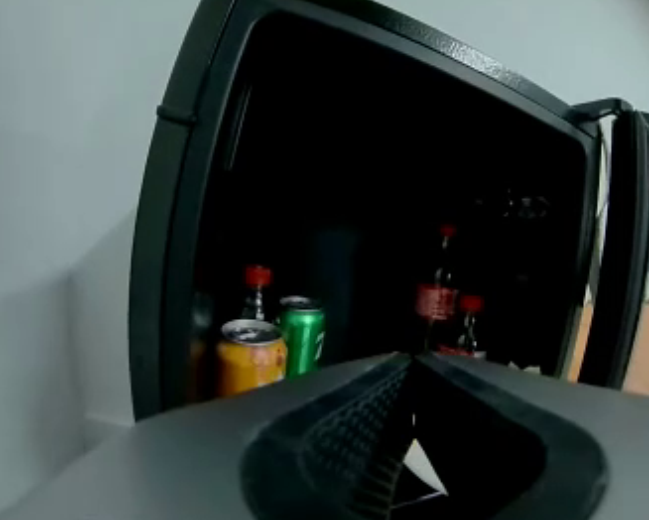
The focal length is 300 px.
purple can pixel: Not found.
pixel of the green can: (x=302, y=334)
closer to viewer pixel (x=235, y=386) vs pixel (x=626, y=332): Pixel (x=626, y=332).
